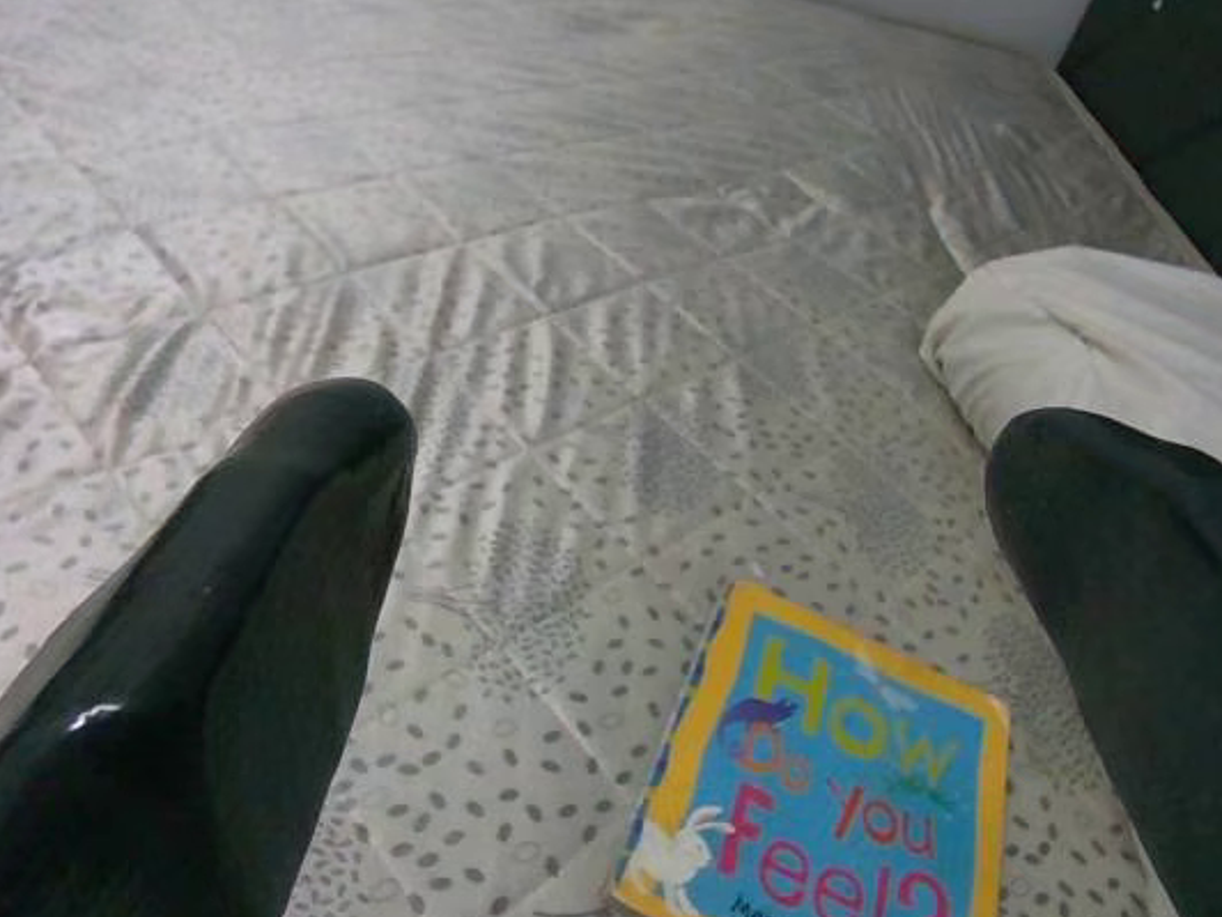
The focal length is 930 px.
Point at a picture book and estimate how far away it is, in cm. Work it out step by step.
Location: (814, 800)
Endpoints: (670, 739), (1000, 879)
Size in pixels = √((1000 − 670)² + (879 − 739)²) = 358 px
Real size ≈ 17.5 cm
Depth = focal length × real size ÷ size in pixels = 930 × 17.5 ÷ 358 = 45.5 cm
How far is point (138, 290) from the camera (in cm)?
59.7
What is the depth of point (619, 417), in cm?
62.4
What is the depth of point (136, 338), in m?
0.568
